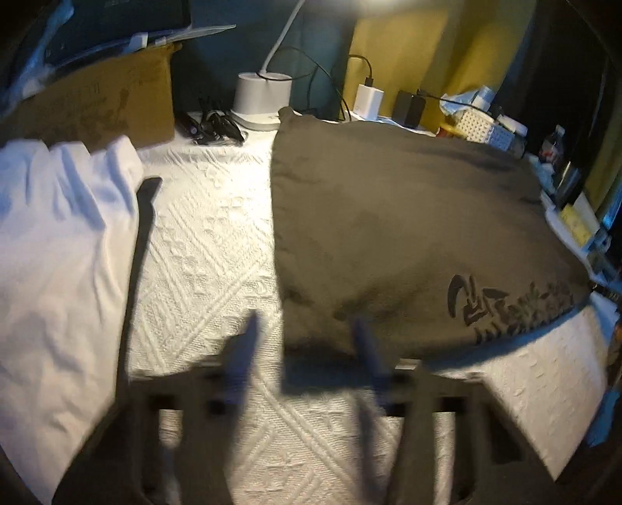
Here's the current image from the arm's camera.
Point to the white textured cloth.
<202, 253>
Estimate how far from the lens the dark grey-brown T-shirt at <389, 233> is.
18.0cm.
